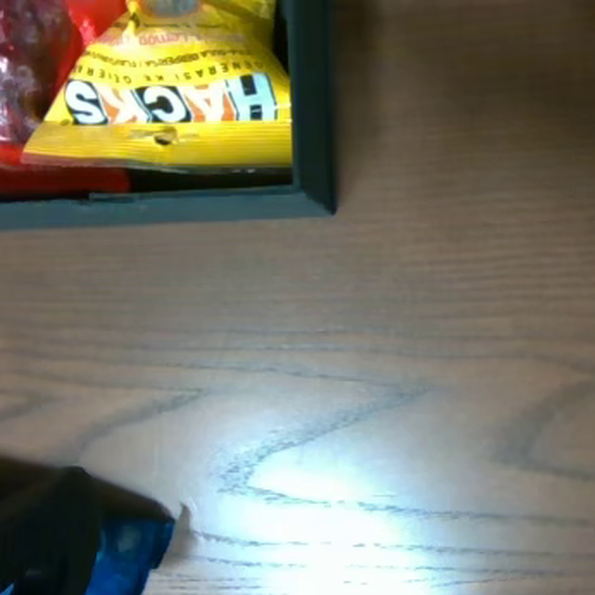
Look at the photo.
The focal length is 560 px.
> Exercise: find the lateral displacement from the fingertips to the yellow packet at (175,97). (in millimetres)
That's 77 mm to the left.
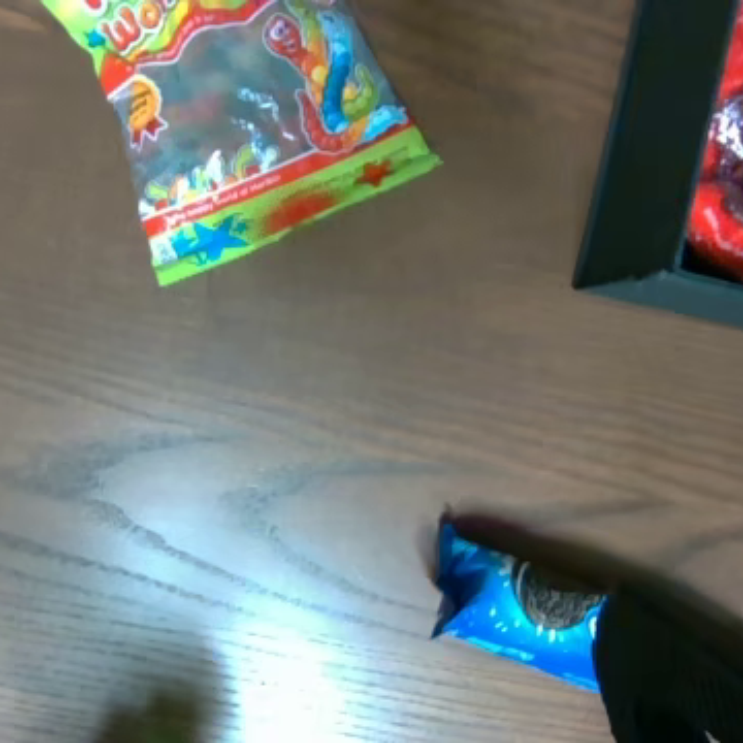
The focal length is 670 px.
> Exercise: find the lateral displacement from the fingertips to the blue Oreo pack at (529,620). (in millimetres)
That's 110 mm to the right.
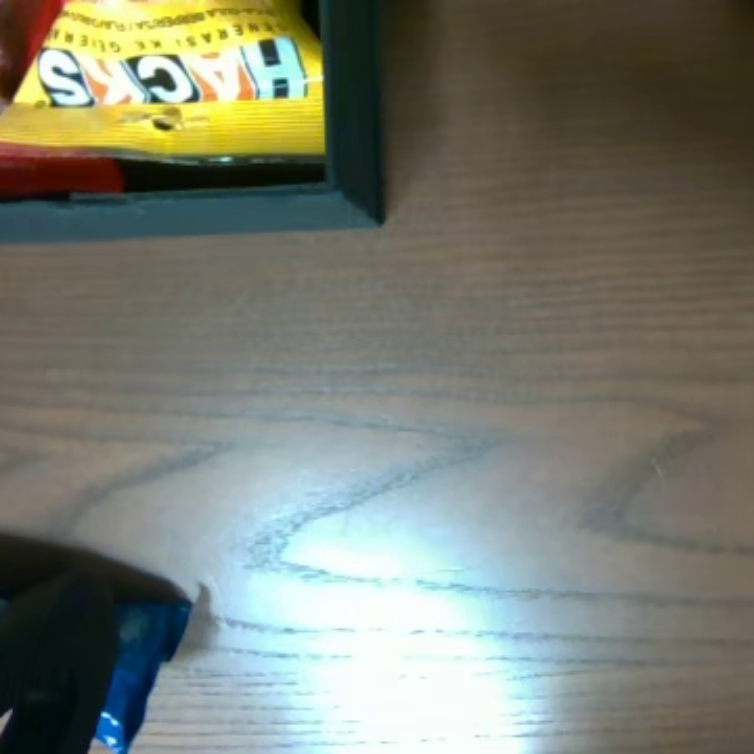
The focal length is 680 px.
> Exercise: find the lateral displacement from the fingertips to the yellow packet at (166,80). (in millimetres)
That's 88 mm to the left.
